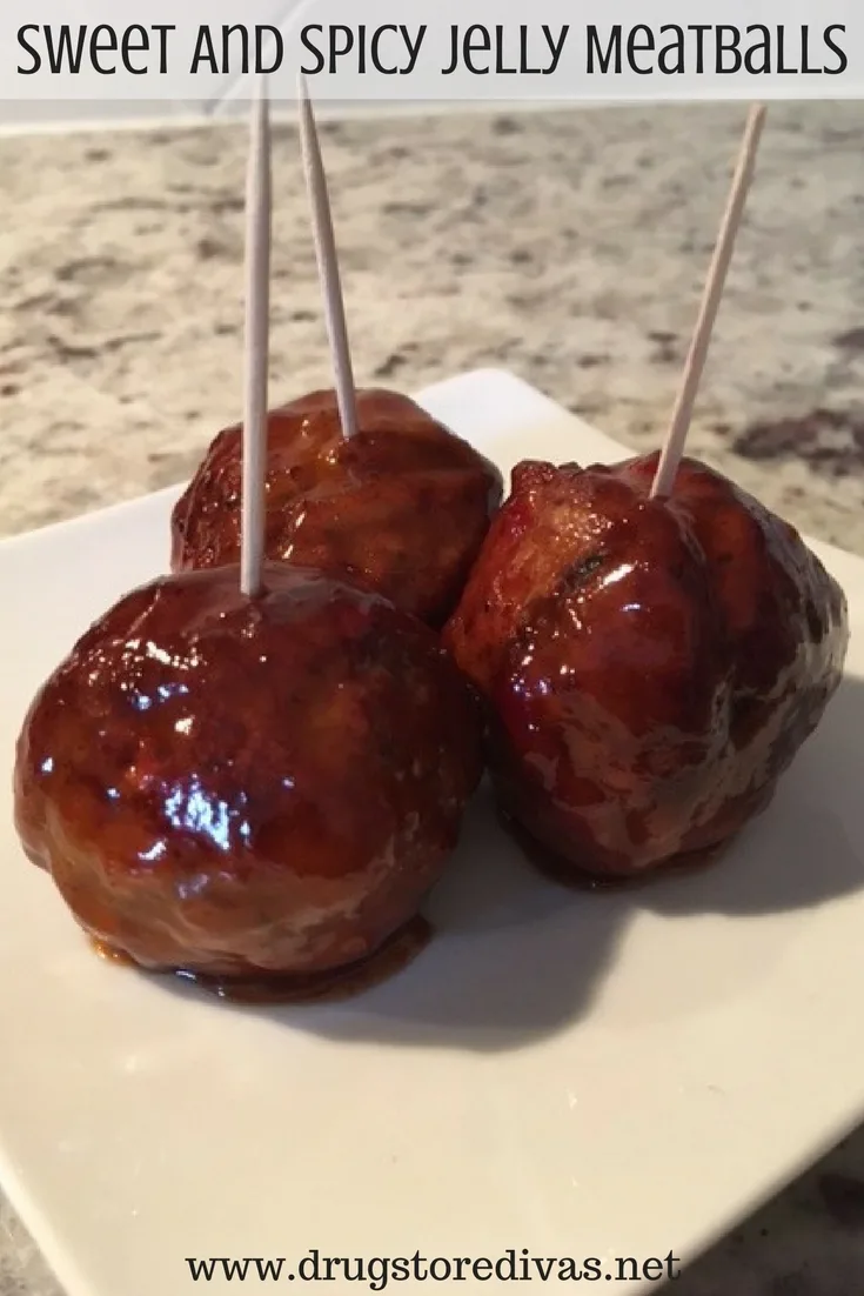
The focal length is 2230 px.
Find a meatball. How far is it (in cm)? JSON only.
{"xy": [248, 775], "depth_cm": 19.0}
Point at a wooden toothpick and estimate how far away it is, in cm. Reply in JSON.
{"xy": [255, 351], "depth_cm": 18.9}
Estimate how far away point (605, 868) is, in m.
0.211
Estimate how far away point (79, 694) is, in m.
0.197
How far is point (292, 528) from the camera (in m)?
0.219
